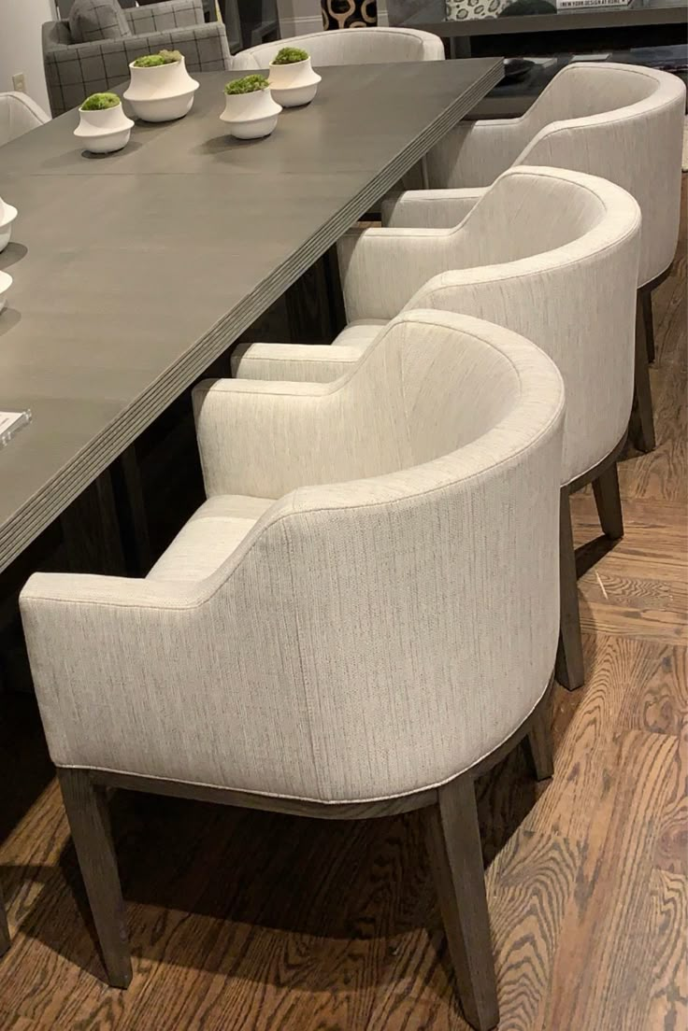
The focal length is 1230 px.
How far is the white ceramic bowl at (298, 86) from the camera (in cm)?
299.6
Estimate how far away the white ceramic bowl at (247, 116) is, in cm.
272.3
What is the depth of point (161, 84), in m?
2.90
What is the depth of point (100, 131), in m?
2.72
